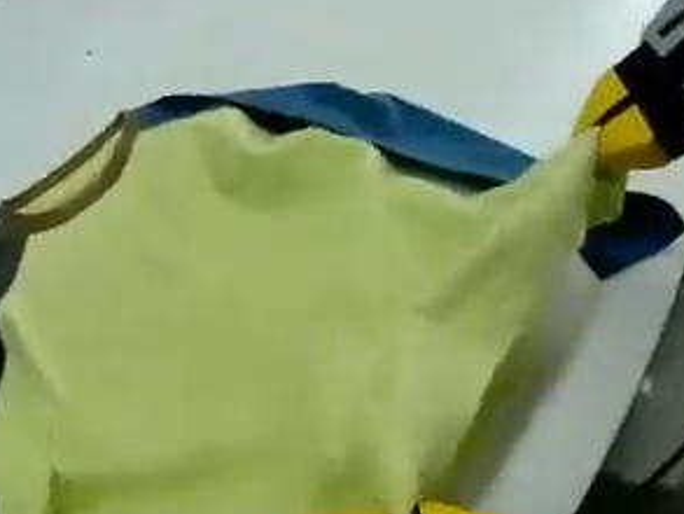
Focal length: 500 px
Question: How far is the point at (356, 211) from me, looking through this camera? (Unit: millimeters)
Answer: 300 mm

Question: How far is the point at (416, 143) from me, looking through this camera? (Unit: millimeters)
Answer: 327 mm

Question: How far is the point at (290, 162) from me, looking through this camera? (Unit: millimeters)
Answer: 312 mm

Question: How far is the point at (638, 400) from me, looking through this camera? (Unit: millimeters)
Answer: 239 mm

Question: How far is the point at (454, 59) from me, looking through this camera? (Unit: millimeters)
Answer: 412 mm

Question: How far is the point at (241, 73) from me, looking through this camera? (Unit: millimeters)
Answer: 410 mm

